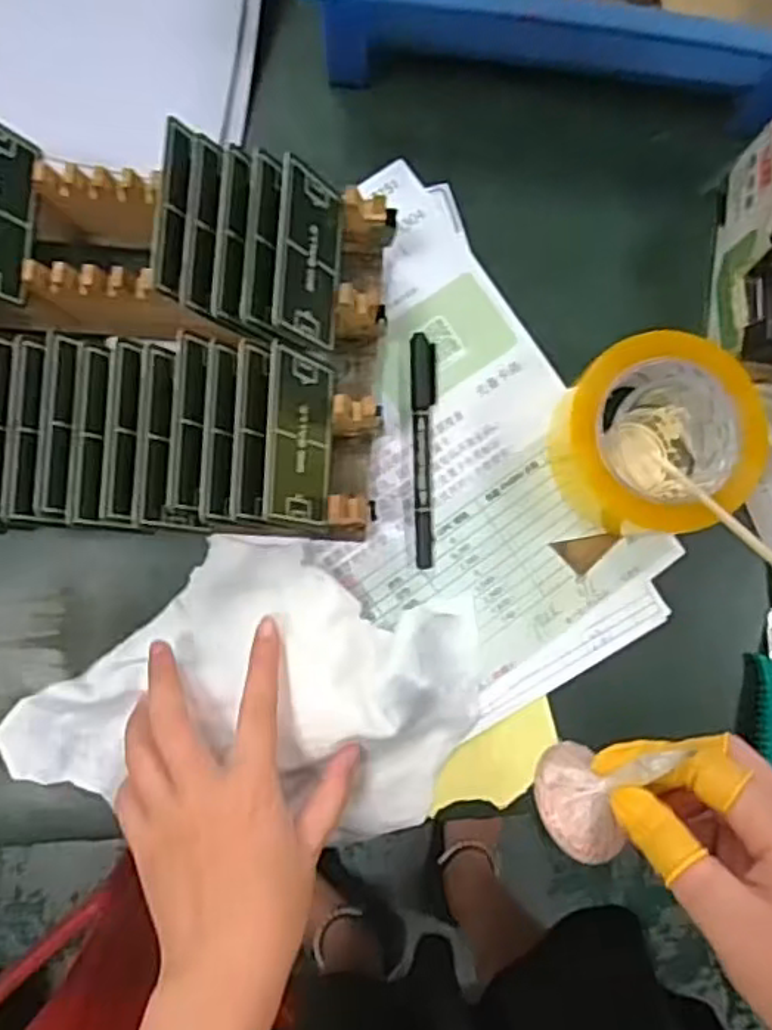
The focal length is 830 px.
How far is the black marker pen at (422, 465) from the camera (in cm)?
48.7
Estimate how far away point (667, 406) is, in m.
0.444
